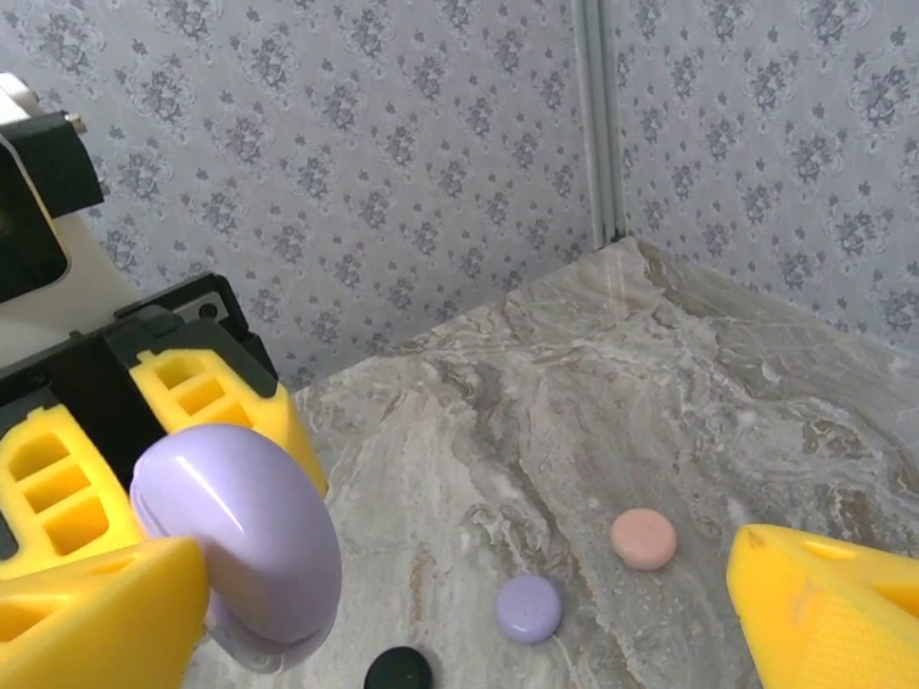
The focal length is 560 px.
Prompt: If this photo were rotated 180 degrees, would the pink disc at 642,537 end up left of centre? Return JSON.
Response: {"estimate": "yes"}

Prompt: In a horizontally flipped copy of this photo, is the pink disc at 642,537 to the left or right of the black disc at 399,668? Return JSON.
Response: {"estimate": "left"}

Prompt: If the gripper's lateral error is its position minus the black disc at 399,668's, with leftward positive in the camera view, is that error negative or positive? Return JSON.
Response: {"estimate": "negative"}

